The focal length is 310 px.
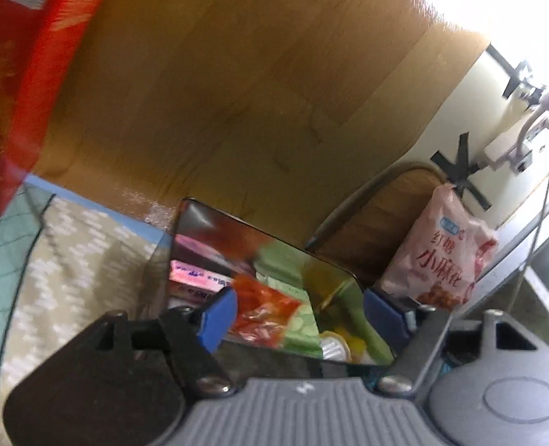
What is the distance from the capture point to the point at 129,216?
0.285 meters

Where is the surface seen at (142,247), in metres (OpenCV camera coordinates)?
(-0.120, 0.023, 0.261)

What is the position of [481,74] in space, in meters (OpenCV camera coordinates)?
(0.257, -0.191, 0.291)

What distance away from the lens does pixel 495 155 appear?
13.51 inches

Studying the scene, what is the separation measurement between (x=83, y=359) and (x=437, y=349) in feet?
0.306

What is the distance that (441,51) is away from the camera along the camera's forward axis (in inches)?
9.88

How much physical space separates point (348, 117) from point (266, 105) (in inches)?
3.28

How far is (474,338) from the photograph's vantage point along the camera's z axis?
7.5 centimetres

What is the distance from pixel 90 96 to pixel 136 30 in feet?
0.243

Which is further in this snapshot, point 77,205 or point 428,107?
point 428,107

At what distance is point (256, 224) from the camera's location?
377mm

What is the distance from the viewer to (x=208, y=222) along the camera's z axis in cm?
24.5

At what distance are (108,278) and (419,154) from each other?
374mm

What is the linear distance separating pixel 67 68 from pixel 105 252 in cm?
16.4

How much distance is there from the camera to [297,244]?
1.378ft

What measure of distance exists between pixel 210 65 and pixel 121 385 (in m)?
0.251

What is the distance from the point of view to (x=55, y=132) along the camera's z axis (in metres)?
0.237

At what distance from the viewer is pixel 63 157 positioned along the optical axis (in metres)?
0.254

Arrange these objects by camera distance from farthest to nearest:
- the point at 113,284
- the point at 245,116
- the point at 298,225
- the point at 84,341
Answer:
the point at 298,225, the point at 245,116, the point at 113,284, the point at 84,341

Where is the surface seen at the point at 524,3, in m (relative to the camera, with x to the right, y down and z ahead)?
(0.313, -0.289, 0.216)

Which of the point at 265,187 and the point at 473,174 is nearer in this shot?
the point at 265,187

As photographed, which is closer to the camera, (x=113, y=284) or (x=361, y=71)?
(x=113, y=284)

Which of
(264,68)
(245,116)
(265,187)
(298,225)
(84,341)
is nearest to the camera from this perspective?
(84,341)
